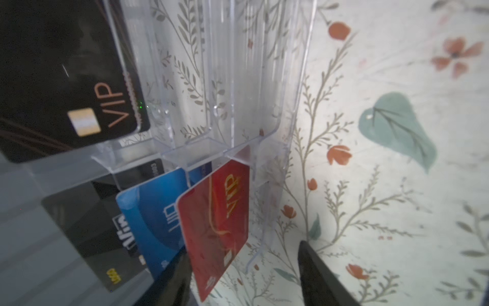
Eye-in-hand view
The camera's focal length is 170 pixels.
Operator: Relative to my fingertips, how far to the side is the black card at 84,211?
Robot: left by 8.1cm
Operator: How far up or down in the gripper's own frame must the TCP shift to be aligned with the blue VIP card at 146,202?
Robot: up by 2.6cm
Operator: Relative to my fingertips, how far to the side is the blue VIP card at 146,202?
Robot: left by 5.1cm
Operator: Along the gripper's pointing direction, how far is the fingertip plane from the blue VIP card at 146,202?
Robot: 0.7cm
